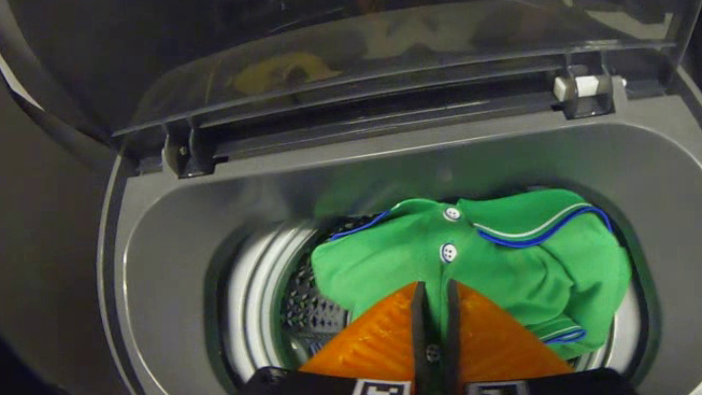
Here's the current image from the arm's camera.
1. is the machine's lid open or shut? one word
Open
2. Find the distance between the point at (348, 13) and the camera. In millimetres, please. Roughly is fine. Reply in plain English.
The camera is 143 mm from the point at (348, 13).
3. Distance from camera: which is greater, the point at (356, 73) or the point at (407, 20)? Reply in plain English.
The point at (356, 73) is farther.
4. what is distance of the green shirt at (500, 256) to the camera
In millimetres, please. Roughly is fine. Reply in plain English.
Maybe 151 mm.
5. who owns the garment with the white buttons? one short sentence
Can't tell who owns it from the photo.
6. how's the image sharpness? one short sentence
It's a bit soft and low-res, but the main objects are still clear.
